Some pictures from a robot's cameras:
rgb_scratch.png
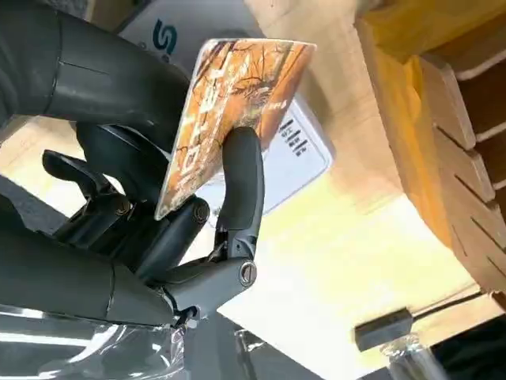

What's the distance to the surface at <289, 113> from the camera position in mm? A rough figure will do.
205

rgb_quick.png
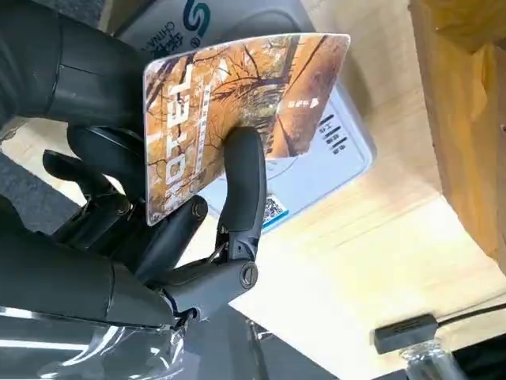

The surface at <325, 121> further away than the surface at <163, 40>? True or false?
true

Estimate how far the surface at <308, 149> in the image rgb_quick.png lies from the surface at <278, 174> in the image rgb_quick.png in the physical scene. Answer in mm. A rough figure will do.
24

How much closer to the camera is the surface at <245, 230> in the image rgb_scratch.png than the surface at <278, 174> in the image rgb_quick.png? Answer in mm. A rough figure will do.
85

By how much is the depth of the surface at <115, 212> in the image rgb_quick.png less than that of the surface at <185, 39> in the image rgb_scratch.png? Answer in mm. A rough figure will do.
39

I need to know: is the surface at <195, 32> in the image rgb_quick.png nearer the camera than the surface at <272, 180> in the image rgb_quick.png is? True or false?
true

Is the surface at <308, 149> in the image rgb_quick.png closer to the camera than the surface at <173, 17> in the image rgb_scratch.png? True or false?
false

